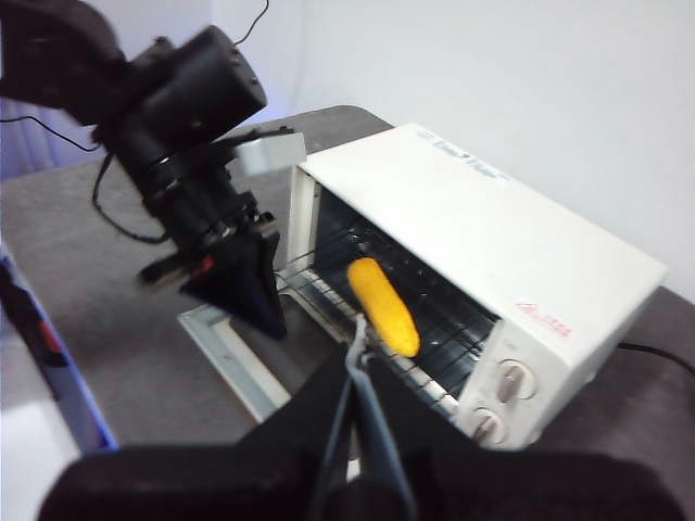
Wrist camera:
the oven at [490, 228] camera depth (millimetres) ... 508
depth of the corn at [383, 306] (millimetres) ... 521
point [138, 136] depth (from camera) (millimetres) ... 347
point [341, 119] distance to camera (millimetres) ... 1116
